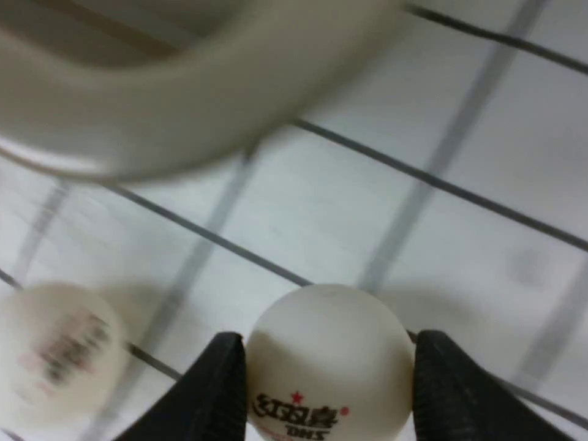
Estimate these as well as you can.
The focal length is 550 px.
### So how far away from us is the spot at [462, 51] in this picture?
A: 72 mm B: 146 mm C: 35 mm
B

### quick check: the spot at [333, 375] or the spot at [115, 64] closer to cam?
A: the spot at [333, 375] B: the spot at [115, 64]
A

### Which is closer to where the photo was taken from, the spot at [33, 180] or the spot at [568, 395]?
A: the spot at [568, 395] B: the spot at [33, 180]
A

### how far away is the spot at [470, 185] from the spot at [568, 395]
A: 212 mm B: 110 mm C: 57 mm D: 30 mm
C

